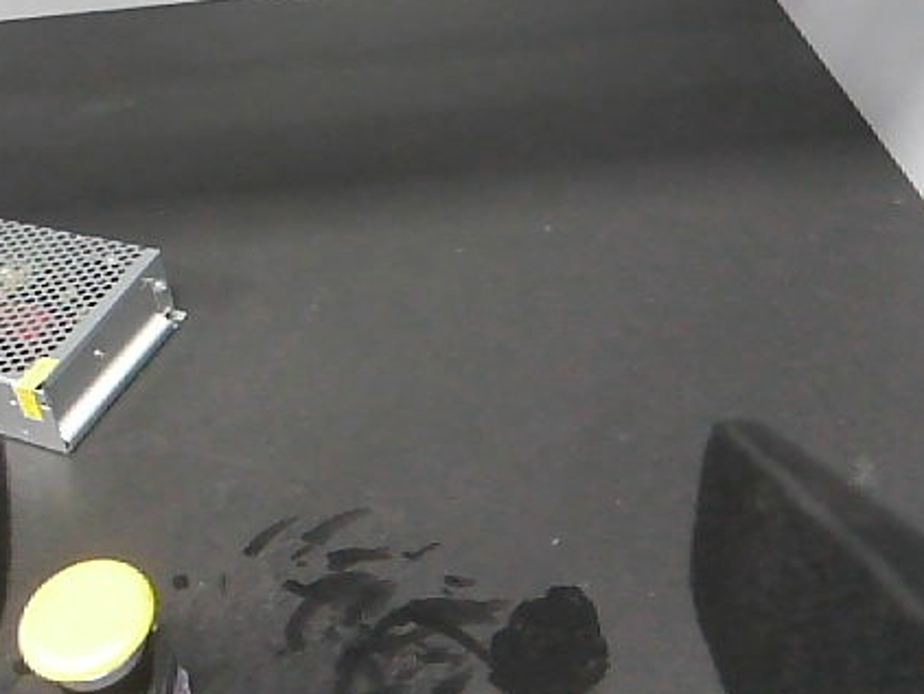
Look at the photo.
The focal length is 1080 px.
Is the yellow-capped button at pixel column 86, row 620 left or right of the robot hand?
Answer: left
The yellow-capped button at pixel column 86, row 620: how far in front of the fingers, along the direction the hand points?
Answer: 15.1 cm
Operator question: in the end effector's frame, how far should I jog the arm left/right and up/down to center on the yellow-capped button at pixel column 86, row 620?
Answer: 7.5 cm to the left and 14.5 cm down
